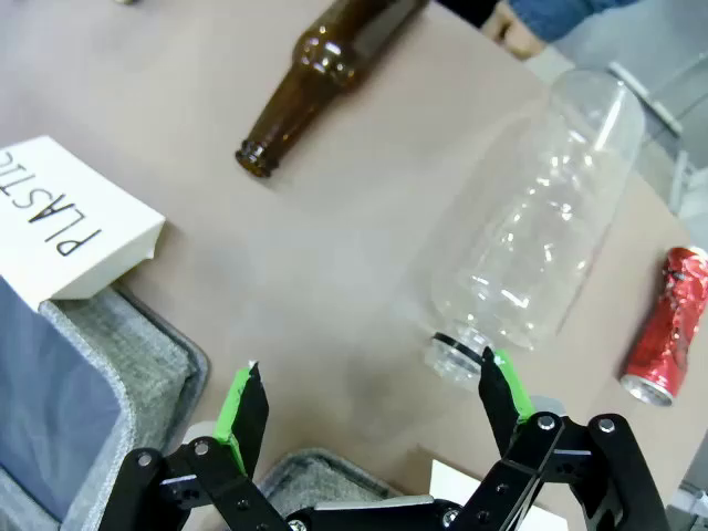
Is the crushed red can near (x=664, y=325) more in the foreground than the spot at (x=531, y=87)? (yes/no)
yes
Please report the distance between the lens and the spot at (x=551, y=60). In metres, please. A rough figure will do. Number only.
1.38
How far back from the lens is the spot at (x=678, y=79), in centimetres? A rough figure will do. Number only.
113
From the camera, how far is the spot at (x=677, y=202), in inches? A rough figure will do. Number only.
53
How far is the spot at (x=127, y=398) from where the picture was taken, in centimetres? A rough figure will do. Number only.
14
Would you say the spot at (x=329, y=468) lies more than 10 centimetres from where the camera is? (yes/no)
yes
